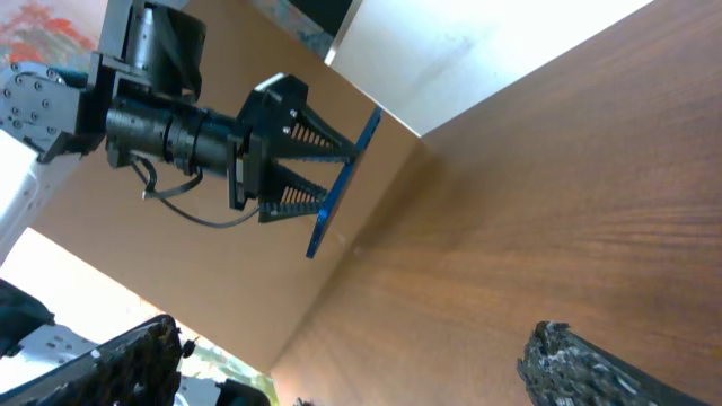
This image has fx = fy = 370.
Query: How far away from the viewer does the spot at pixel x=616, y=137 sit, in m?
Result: 0.384 m
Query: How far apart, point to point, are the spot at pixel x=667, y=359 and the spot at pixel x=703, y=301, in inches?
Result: 1.7 in
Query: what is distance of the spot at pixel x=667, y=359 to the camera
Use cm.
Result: 22.3 cm
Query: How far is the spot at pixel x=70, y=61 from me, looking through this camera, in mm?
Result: 1954 mm
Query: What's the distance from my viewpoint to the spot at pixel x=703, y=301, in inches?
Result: 8.9 in
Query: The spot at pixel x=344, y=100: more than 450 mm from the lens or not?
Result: Yes
